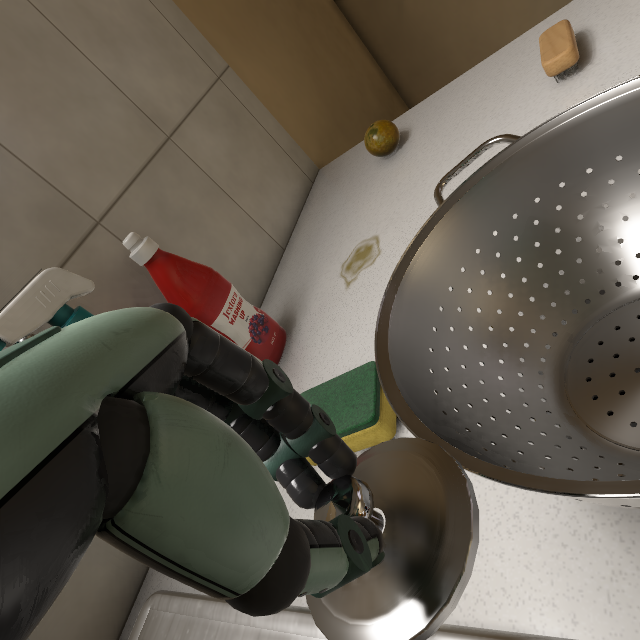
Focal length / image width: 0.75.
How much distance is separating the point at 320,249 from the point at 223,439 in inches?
26.09

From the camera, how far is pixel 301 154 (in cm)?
95.3

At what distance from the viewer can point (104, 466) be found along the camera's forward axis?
0.224 ft

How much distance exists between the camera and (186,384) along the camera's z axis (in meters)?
0.136

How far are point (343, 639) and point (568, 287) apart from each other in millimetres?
268

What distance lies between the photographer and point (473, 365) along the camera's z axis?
0.307 metres

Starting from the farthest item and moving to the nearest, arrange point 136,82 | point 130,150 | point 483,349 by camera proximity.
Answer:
point 136,82, point 130,150, point 483,349

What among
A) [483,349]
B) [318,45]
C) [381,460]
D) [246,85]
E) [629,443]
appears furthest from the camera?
[318,45]

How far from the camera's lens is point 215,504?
77 mm

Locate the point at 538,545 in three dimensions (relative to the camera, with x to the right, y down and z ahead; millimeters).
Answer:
(123, 127, 272)

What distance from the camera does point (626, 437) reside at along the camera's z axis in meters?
0.257

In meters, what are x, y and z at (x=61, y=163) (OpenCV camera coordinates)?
(-0.308, -0.186, 0.576)

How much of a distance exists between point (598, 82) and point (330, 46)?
0.837 meters

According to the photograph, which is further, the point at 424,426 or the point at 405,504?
the point at 424,426

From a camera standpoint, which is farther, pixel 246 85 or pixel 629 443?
pixel 246 85

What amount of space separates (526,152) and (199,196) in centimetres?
52.5

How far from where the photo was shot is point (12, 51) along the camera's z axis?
571 millimetres

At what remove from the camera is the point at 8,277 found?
0.496 m

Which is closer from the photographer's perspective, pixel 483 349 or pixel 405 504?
pixel 405 504

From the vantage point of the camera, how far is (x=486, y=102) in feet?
2.172

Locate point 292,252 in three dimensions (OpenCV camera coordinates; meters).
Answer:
(-0.046, -0.112, 0.802)

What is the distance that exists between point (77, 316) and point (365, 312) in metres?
0.288

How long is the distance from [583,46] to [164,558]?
70.9cm
